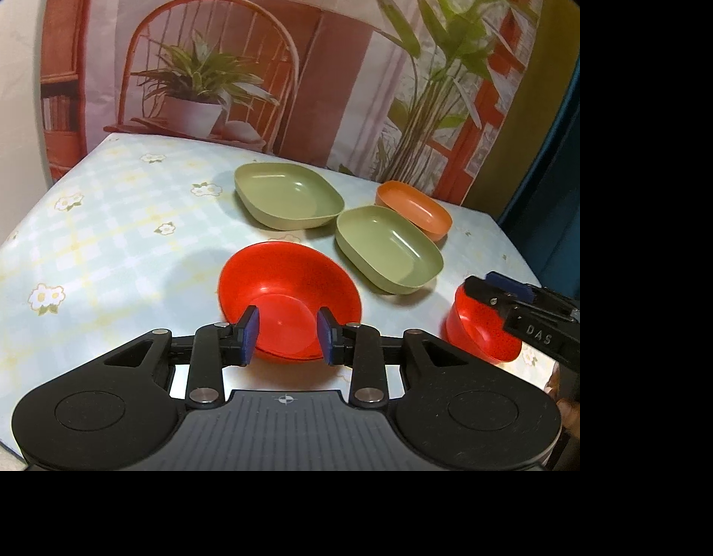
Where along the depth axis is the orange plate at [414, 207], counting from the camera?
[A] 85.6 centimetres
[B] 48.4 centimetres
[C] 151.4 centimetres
B
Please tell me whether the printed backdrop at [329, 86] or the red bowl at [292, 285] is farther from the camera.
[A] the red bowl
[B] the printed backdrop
B
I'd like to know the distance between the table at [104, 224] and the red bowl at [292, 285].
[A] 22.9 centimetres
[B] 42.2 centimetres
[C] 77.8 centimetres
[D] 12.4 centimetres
A
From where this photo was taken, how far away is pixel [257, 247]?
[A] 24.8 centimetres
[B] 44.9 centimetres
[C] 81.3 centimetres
A
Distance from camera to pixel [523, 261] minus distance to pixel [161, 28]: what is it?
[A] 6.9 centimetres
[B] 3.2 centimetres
A
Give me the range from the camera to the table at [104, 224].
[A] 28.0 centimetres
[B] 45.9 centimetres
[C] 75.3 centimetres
A
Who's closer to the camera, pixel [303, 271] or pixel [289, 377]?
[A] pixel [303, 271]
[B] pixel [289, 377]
B
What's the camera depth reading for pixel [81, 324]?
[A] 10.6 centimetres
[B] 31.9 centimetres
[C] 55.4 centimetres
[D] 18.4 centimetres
D
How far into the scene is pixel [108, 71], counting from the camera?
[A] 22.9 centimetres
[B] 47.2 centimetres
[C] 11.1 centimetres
B
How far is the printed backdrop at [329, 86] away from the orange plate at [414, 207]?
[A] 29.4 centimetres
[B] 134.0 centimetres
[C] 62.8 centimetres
A
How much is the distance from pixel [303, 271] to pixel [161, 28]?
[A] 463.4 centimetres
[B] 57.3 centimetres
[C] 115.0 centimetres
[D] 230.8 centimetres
B
